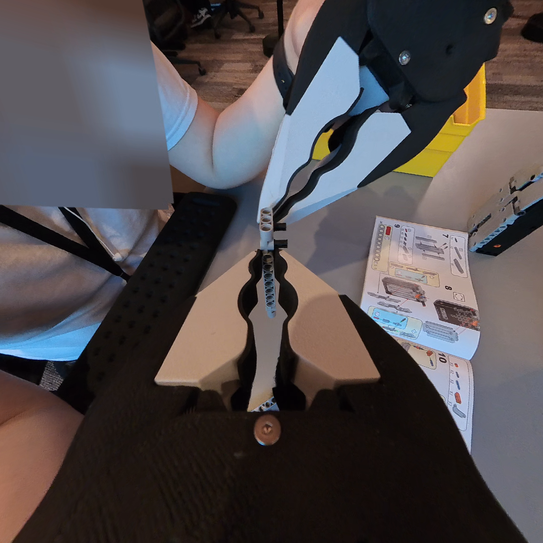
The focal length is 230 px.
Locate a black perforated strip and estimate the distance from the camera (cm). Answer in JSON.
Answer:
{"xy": [164, 279], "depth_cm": 31.9}

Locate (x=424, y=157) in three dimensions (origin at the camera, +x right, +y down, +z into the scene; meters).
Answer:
(0.240, -0.179, 0.357)

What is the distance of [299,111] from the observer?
0.404 ft

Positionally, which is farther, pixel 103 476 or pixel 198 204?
pixel 198 204

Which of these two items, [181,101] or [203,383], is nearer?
[203,383]

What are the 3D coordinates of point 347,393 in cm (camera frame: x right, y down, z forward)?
(2.0, 3.3, 6.1)

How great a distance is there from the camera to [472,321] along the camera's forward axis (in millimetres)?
255

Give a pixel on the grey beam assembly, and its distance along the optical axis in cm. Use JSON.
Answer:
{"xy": [268, 282], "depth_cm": 15.4}

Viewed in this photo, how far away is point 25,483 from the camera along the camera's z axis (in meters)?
0.161

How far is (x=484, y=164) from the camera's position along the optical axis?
38.7 cm

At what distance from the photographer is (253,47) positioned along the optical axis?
7.760ft

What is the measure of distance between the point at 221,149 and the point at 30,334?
1.137 ft

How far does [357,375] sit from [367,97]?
159 millimetres

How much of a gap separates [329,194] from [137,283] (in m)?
0.293

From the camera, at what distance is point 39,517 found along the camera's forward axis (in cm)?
4.2

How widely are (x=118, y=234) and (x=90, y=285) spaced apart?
79 millimetres

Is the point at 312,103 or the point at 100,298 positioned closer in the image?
the point at 312,103

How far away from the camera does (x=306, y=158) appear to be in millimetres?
133

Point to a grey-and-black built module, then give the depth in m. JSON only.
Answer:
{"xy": [505, 211], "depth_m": 0.266}

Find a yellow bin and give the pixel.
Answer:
(458, 117)

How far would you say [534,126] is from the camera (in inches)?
16.43
